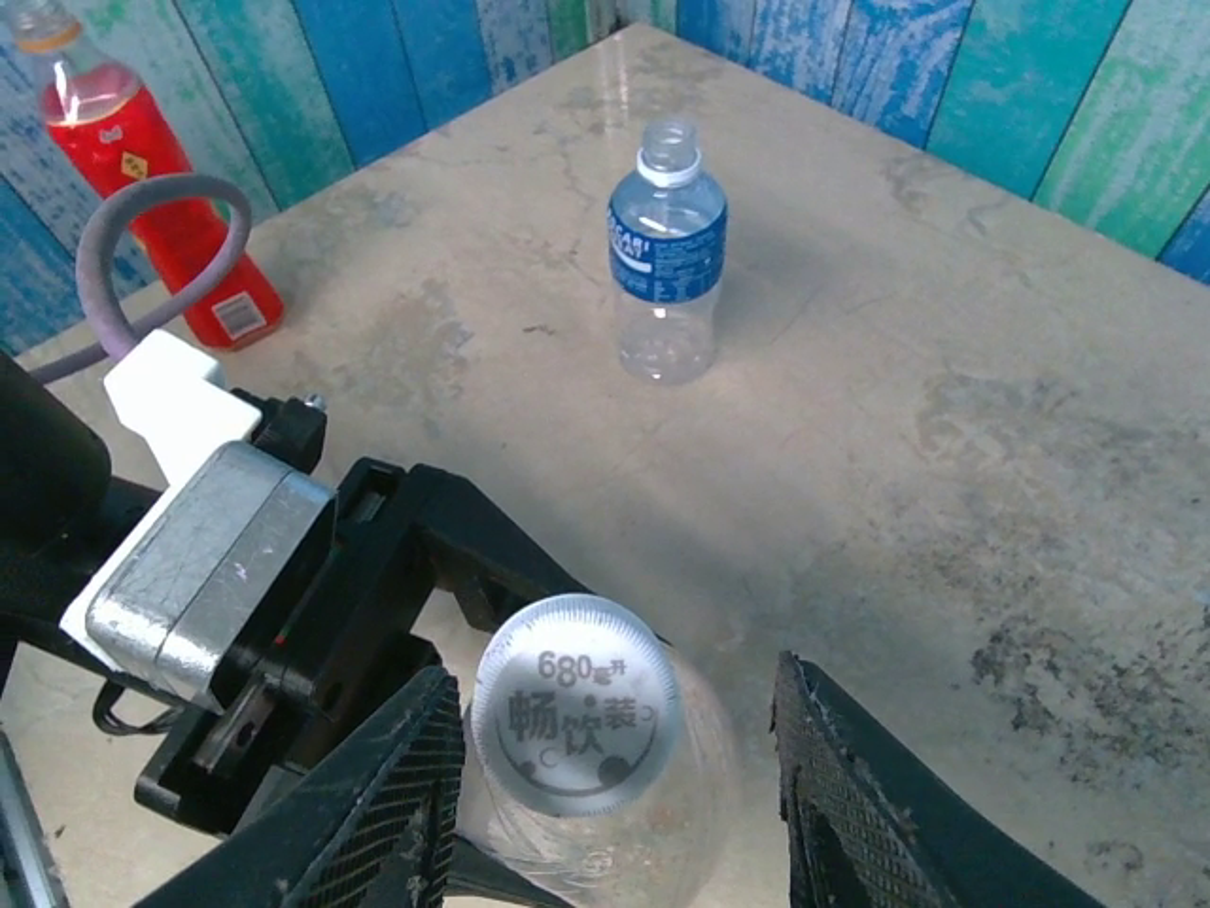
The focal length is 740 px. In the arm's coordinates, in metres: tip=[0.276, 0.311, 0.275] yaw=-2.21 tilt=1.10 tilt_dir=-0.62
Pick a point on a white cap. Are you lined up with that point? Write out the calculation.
White cap: at (573, 729)
Going straight down, the gripper lands at: (616, 702)
Gap right in the picture ≈ -0.005 m
Gap up in the picture ≈ -0.003 m
Picture right, in the arm's axes = (cos(yaw), sin(yaw)) = (cos(-2.21), sin(-2.21)) = (-0.597, -0.803)
Picture up, in the arm's axes = (-sin(yaw), cos(yaw)) = (0.803, -0.597)
Move = gap right · picture right + gap up · picture up = -0.005 · (-0.597, -0.803) + (-0.003) · (0.803, -0.597) = (0.001, 0.006) m
Goal = tip + move = (0.276, 0.311) + (0.001, 0.006) = (0.277, 0.317) m
Length of the move = √(0.001² + 0.006²) = 0.006 m
Lined up (within 0.02 m)? 0.006 < 0.02, so yes
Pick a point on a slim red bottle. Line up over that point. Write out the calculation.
Slim red bottle: at (129, 137)
Going straight down, the gripper lands at: (616, 702)
Gap right in the picture ≈ -0.262 m
Gap up in the picture ≈ 0.330 m
Picture right, in the arm's axes = (cos(yaw), sin(yaw)) = (cos(-2.21), sin(-2.21)) = (-0.597, -0.803)
Picture up, in the arm's axes = (-sin(yaw), cos(yaw)) = (0.803, -0.597)
Move = gap right · picture right + gap up · picture up = -0.262 · (-0.597, -0.803) + 0.330 · (0.803, -0.597) = (0.421, 0.013) m
Goal = tip + move = (0.276, 0.311) + (0.421, 0.013) = (0.697, 0.324) m
Length of the move = √(0.421² + 0.013²) = 0.421 m
Lined up already (within 0.02 m)? 0.421 ≥ 0.02, so no
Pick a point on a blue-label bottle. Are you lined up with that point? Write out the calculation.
Blue-label bottle: at (666, 256)
Going straight down, the gripper lands at: (616, 702)
Gap right in the picture ≈ 0.019 m
Gap up in the picture ≈ 0.273 m
Picture right, in the arm's axes = (cos(yaw), sin(yaw)) = (cos(-2.21), sin(-2.21)) = (-0.597, -0.803)
Picture up, in the arm's axes = (-sin(yaw), cos(yaw)) = (0.803, -0.597)
Move = gap right · picture right + gap up · picture up = 0.019 · (-0.597, -0.803) + 0.273 · (0.803, -0.597) = (0.208, -0.178) m
Goal = tip + move = (0.276, 0.311) + (0.208, -0.178) = (0.484, 0.133) m
Length of the move = √(0.208² + (-0.178)²) = 0.274 m
Lined up (within 0.02 m)? 0.274 ≥ 0.02, so no
